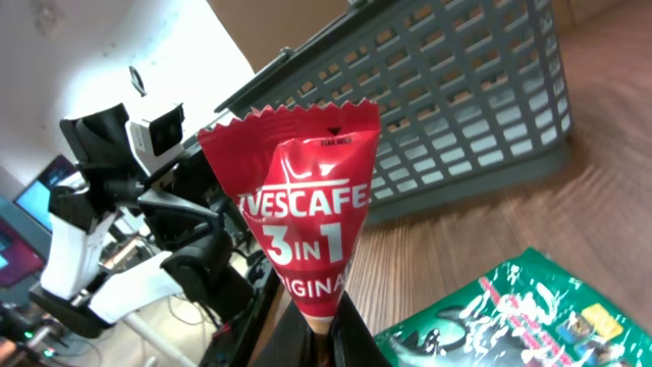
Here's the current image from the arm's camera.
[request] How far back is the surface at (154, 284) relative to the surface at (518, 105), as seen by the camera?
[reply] 11.9cm
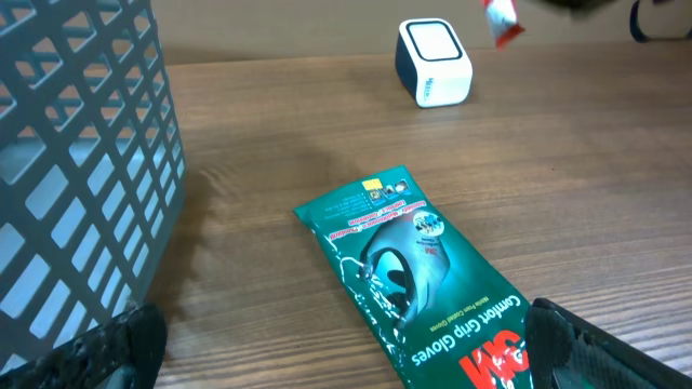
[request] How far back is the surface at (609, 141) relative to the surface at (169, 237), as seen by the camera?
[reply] 14.7cm
